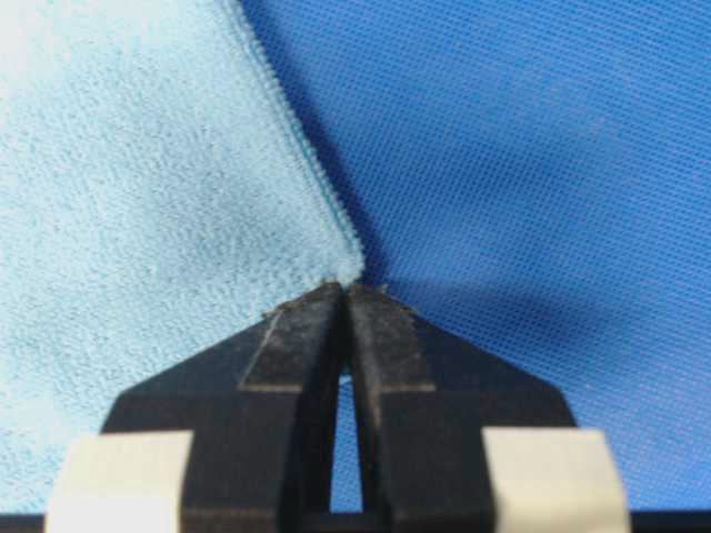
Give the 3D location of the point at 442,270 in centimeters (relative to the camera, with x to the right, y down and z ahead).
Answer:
(1.8, -0.1, 14.5)

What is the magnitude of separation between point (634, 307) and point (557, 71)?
0.049 m

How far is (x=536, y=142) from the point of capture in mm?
142

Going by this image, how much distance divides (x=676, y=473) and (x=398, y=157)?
3.38 inches

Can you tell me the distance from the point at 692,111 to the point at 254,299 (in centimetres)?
9.7

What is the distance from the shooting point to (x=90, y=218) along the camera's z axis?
16.0 cm

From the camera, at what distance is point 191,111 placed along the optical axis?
16.0 cm

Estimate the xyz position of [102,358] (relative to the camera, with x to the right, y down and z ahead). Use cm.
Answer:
(-5.5, 1.8, 16.1)

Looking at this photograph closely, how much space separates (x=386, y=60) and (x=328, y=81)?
0.040 feet

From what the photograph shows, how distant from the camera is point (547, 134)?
14.2 centimetres

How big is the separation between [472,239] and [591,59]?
0.042m

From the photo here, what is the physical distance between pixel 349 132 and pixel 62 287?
7.3cm

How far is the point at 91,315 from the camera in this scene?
161mm

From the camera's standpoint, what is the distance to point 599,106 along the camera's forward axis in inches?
5.54

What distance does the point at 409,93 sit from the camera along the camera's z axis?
142 mm

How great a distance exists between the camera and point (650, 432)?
14.7 cm

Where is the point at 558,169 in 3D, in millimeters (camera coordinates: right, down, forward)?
(41, -21, 142)

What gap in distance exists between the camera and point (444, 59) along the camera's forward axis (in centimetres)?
14.1
